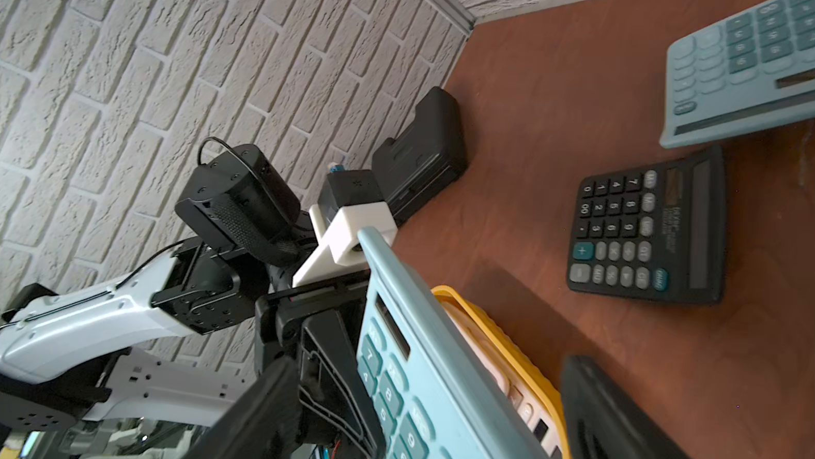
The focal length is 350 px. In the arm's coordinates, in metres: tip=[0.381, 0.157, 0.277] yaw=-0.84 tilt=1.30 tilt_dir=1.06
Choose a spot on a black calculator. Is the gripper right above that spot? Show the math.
Black calculator: at (646, 234)
Spot straight below the gripper: (485, 388)
Gap right in the picture ≈ -0.001 m
Gap up in the picture ≈ 0.139 m
Picture right, in the arm's axes = (cos(yaw), sin(yaw)) = (cos(-0.84), sin(-0.84)) = (0.667, -0.745)
Picture up, in the arm's axes = (-sin(yaw), cos(yaw)) = (0.745, 0.667)
Move = gap right × picture right + gap up × picture up = -0.001 × (0.667, -0.745) + 0.139 × (0.745, 0.667) = (0.103, 0.093) m
Target = tip + move = (0.381, 0.157) + (0.103, 0.093) = (0.484, 0.250) m
Length of the move = √(0.103² + 0.093²) = 0.139 m
Lined up (within 0.02 m)? 0.139 ≥ 0.02, so no
